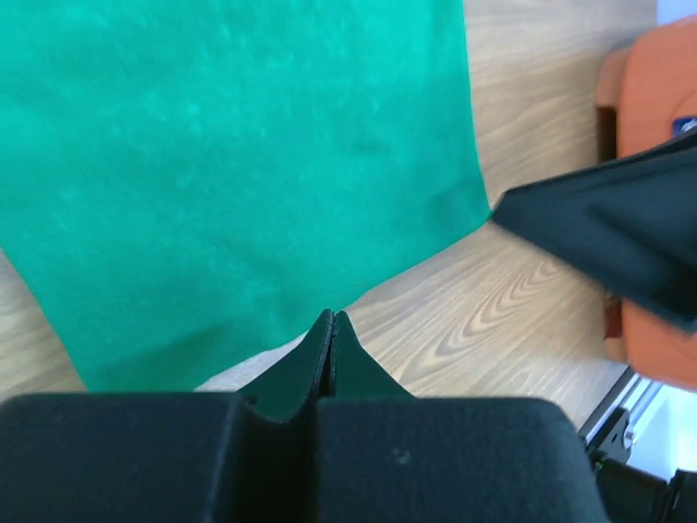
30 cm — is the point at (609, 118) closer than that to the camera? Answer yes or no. No
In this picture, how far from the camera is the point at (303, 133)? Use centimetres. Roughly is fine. 20 cm
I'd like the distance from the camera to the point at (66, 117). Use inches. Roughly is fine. 5 in
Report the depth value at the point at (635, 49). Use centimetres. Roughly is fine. 37 cm
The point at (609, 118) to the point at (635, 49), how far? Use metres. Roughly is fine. 0.06 m
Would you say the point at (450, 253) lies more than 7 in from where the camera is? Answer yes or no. Yes
